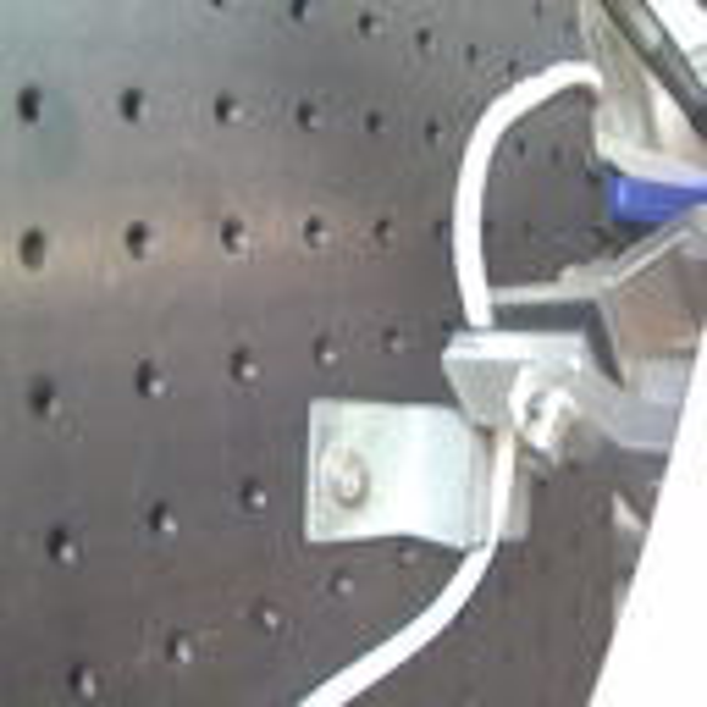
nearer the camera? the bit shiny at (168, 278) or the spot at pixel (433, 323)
The bit shiny at (168, 278).

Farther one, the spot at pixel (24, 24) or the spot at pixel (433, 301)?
The spot at pixel (433, 301).

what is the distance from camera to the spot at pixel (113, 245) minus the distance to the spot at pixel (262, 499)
Roughly -22 millimeters.

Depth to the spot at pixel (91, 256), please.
Roughly 122 millimeters.

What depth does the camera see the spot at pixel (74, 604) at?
Roughly 117 millimeters.

